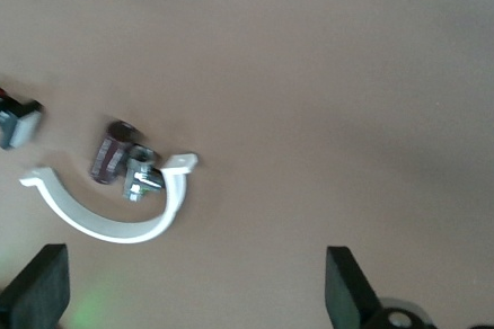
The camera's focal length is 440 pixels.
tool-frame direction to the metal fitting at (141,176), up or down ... down
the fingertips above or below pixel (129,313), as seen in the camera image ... above
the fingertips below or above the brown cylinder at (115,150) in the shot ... below
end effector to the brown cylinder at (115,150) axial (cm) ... 24.7
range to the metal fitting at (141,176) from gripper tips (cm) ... 27.2
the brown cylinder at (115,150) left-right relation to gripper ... left
